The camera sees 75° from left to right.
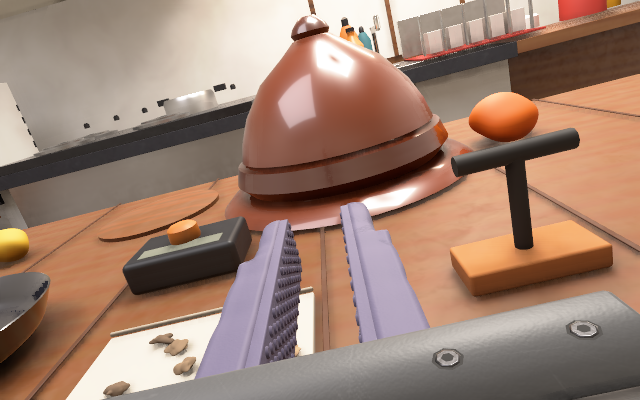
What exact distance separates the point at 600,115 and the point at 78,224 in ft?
3.856

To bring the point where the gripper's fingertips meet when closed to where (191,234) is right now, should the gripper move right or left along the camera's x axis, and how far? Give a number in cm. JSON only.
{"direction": "left", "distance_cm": 16.9}

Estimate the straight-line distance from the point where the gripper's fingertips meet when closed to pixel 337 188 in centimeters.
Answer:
43.4

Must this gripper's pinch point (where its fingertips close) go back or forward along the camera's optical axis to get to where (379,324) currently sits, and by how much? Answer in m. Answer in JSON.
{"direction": "back", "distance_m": 0.091}

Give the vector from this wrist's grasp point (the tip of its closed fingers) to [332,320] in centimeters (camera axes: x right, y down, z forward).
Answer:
(1.1, 9.4, 19.7)

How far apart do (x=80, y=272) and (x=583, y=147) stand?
2.712ft

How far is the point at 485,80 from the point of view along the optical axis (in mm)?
1820

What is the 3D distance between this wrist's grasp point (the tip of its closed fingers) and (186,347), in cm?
26.0

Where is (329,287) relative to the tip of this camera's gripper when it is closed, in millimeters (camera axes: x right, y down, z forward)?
(10, 76, 254)

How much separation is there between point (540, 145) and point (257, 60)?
98.29 inches

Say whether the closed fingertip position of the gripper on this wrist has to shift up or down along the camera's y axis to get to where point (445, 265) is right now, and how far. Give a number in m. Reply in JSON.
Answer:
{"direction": "down", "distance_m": 0.050}

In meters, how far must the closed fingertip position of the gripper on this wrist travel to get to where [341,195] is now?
0.446

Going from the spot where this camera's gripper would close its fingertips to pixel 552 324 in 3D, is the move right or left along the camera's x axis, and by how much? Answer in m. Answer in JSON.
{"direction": "right", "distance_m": 0.036}

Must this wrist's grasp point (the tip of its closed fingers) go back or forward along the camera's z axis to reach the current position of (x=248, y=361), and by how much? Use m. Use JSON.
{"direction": "back", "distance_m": 0.090}

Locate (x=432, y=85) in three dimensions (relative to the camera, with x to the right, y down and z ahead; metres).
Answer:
(0.491, -0.500, 1.824)

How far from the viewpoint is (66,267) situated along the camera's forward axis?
0.733 m

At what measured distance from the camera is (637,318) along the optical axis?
63 mm

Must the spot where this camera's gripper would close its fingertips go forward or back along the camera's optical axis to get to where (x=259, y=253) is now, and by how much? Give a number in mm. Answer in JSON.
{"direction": "back", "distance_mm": 33}

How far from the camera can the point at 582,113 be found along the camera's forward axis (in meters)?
0.830

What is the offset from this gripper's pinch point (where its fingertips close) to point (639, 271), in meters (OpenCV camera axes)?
(0.259, 0.042, 0.154)
